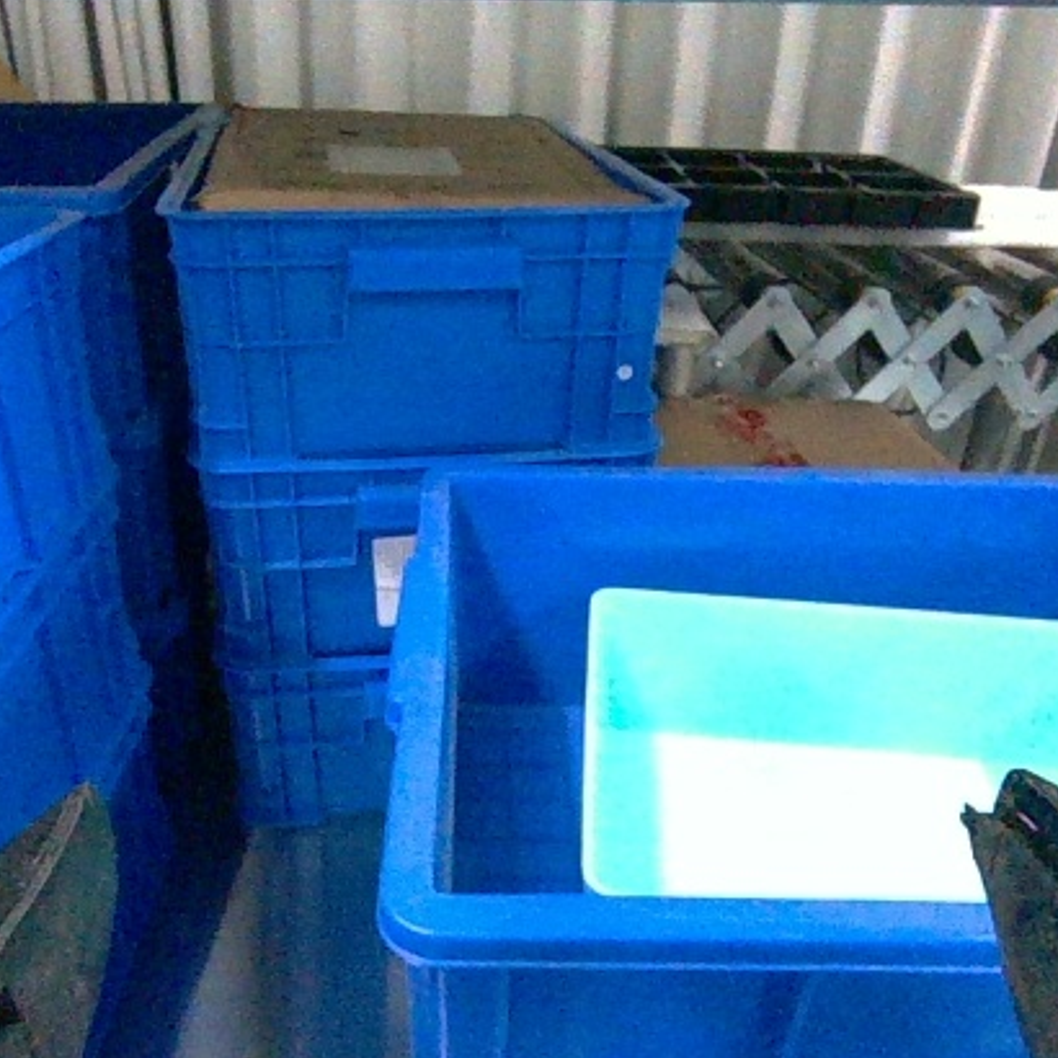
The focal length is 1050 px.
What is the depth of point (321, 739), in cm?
79.3
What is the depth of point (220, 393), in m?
0.66
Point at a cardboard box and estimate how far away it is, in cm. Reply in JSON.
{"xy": [277, 161], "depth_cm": 75.2}
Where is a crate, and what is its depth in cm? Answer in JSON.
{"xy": [347, 334], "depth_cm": 64.9}
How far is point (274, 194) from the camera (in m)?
0.63
